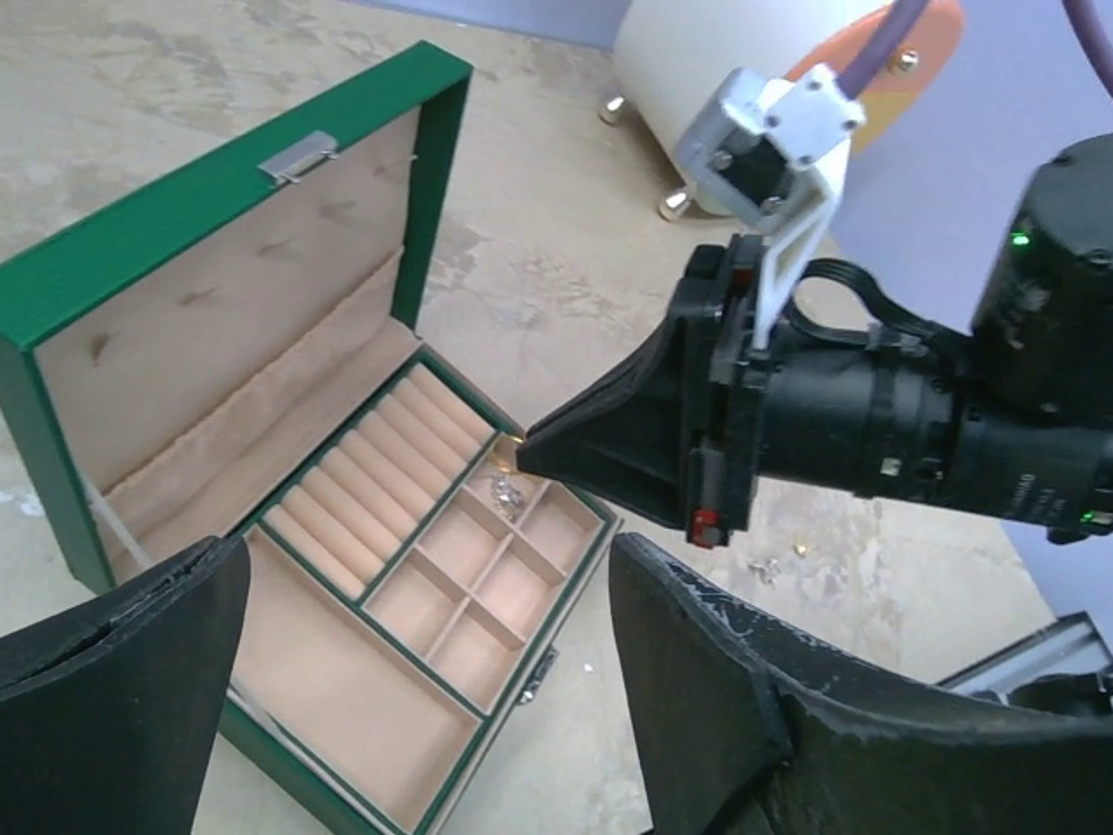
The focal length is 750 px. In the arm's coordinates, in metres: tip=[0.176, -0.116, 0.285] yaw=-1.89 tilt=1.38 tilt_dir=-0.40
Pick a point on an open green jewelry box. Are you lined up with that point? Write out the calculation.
Open green jewelry box: at (223, 195)
Where the gripper would land, going straight down: (249, 719)
Offset right in the image ≈ -0.053 m
Offset up in the image ≈ 0.130 m
Image right, in the arm's axes = (cos(yaw), sin(yaw)) = (cos(-1.89), sin(-1.89)) = (-0.314, -0.949)
Image up, in the arm's axes = (-sin(yaw), cos(yaw)) = (0.949, -0.314)
Move = offset right · image right + offset up · image up = -0.053 · (-0.314, -0.949) + 0.130 · (0.949, -0.314) = (0.140, 0.009) m
New position = tip + move = (0.176, -0.116) + (0.140, 0.009) = (0.316, -0.107) m
Distance to move = √(0.140² + 0.009²) = 0.140 m
Lined up (within 0.02 m)? 0.140 ≥ 0.02, so no
